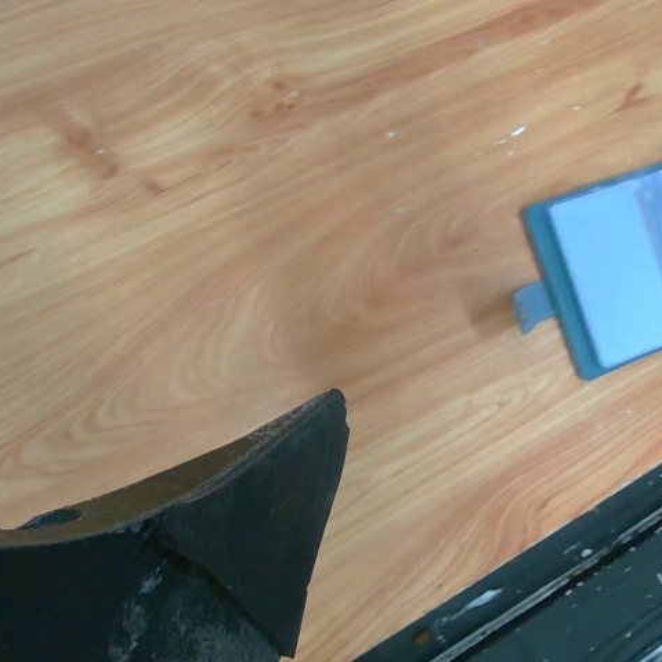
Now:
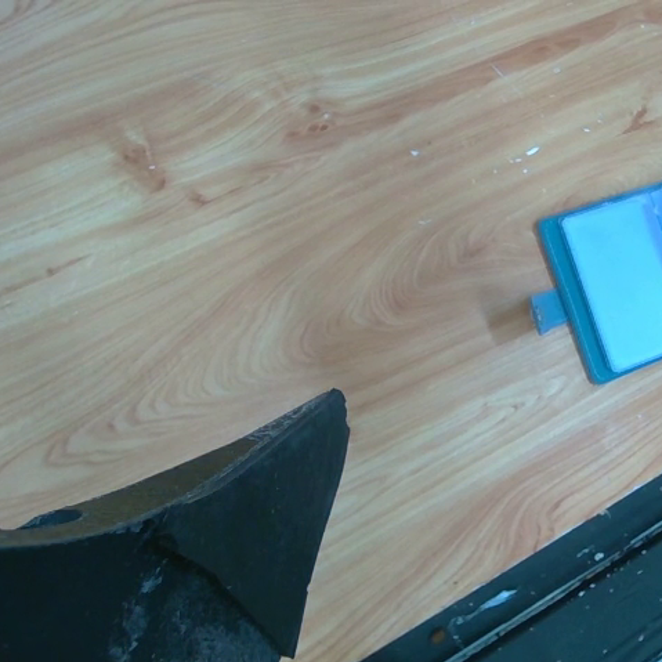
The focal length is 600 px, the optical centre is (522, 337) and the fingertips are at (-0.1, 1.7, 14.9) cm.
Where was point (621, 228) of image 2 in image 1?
[612, 215]
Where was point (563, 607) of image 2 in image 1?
[550, 606]
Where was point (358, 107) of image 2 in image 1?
[329, 83]
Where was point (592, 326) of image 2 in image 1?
[580, 320]
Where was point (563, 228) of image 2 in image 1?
[550, 216]
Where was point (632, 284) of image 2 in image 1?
[623, 274]
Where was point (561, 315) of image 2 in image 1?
[548, 308]
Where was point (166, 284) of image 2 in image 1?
[122, 280]
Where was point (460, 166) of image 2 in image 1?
[441, 148]
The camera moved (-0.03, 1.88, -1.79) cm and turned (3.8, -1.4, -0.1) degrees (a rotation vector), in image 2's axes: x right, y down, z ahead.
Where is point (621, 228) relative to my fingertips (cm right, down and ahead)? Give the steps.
Same point in image 1: (612, 215)
Lens distortion: small
With the camera's turn undone = (612, 215) rotated by (-3.8, 1.4, 0.1) degrees = (626, 256)
Disparity in y = 256 - 228 = 28 px
Pixels from centre = 256 - 337 = -81 px
Depth = (focal length · move down - pixels from centre · move ahead) / disparity = (600 · 1.88 - (-81) · (-1.79)) / 28 = (1128 - 144.99) / 28 = 983.01 / 28 = 35.1 cm
Right of the camera = (x - centre x) · depth / focal length = (621 - 522) · 35.1 / 600 = 5.8 cm
Down from the camera = (y - centre y) · depth / focal length = (228 - 337) · 35.1 / 600 = -6.4 cm
From the fingertips = (right, down, depth) - fingertips = (5.8, -6.4, 35.1) - (-0.1, 1.7, 14.9) = (5.9, -8.1, 20.2) cm
Between the fingers? no
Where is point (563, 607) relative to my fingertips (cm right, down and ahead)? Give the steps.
Same point in image 1: (550, 606)
Lens distortion: small
With the camera's turn undone = (550, 606) rotated by (-3.8, 1.4, 0.1) degrees = (565, 656)
Disparity in y = 656 - 607 = 49 px
Pixels from centre = 656 - 337 = 319 px
Depth = (focal length · move down - pixels from centre · move ahead) / disparity = (600 · 1.88 - 319 · (-1.79)) / 49 = (1128 - (-571.01)) / 49 = 1699.01 / 49 = 34.7 cm
Right of the camera = (x - centre x) · depth / focal length = (563 - 522) · 34.7 / 600 = 2.4 cm
Down from the camera = (y - centre y) · depth / focal length = (607 - 337) · 34.7 / 600 = 15.6 cm
From the fingertips = (right, down, depth) - fingertips = (2.4, 15.6, 34.7) - (-0.1, 1.7, 14.9) = (2.5, 13.9, 19.8) cm
Between the fingers? no
